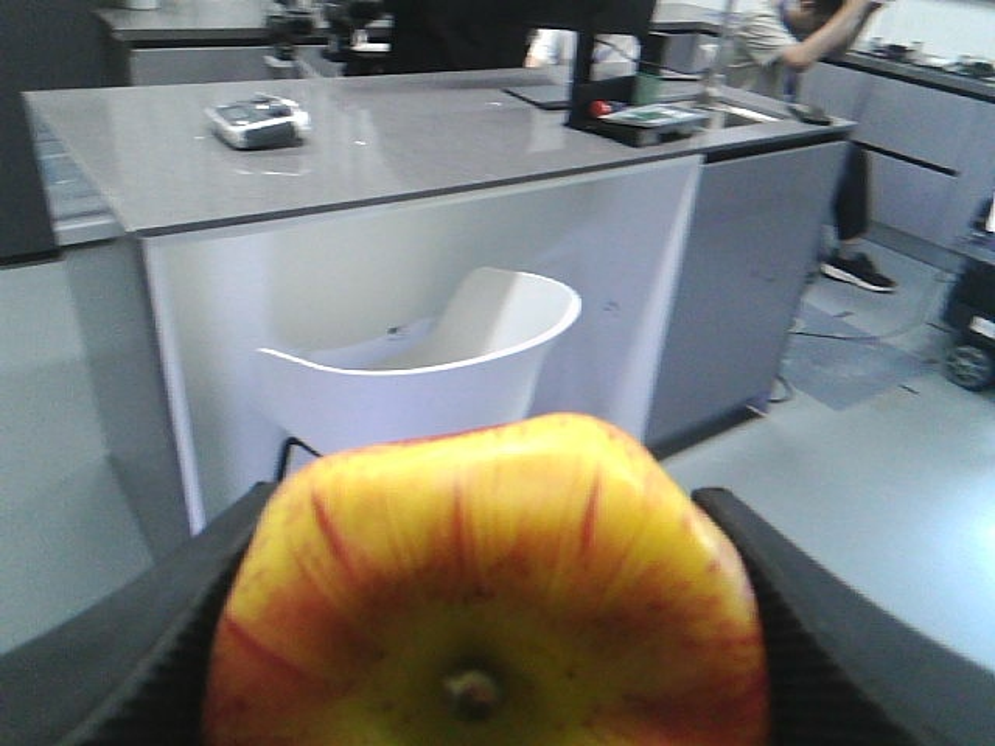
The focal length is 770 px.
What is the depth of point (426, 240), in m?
1.40
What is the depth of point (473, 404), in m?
1.22
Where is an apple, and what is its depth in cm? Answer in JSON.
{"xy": [513, 583], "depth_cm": 8.6}
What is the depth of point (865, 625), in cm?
8.1
